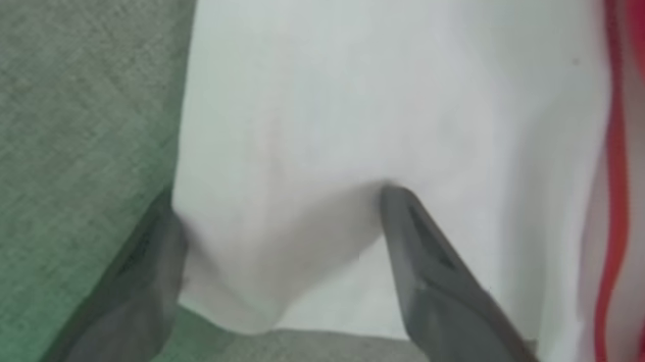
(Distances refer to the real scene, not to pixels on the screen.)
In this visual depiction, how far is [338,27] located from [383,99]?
18 millimetres

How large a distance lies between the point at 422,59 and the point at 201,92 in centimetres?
4.4

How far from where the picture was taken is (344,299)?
4.52 inches

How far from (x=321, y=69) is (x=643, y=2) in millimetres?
73

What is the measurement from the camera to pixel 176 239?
92 millimetres

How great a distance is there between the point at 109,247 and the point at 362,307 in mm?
56

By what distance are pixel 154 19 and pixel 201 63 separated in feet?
0.038

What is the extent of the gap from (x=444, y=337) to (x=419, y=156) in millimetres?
40

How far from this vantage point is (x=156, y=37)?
8.8 cm

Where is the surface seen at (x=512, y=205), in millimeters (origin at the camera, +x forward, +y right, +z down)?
(114, 41, 5)

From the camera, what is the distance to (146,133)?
0.092 m

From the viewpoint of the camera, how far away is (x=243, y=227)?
98mm

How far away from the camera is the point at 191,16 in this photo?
0.290ft

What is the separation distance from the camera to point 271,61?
91 millimetres

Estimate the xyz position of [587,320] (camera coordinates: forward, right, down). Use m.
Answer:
(0.122, 0.060, 0.032)

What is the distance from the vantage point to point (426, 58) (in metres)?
0.100

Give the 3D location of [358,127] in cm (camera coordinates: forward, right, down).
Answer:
(10.1, 0.7, -1.1)

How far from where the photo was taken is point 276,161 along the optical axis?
3.80 inches

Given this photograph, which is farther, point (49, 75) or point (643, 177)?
point (643, 177)

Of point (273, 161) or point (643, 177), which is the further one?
point (643, 177)

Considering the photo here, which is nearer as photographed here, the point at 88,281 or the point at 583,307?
the point at 88,281
